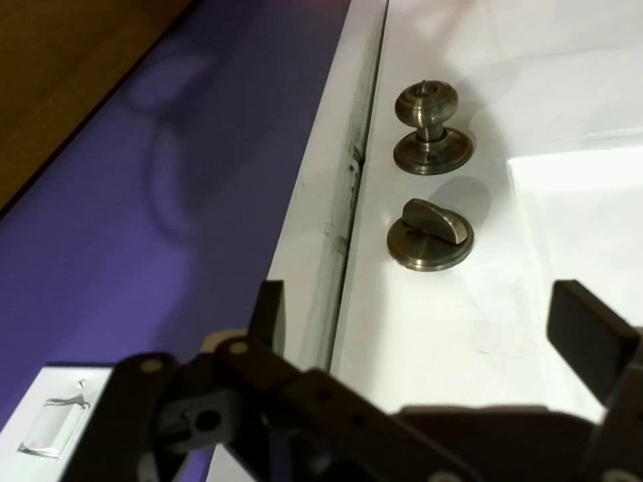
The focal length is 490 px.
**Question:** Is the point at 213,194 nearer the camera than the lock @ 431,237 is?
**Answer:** No.

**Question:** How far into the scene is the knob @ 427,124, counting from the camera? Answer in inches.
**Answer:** 15.7in.

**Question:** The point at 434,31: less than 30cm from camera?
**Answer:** No.

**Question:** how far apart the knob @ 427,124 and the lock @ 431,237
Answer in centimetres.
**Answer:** 10.5cm.

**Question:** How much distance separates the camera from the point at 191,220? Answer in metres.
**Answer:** 0.444m.

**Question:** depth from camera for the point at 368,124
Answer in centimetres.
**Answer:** 50.4cm.

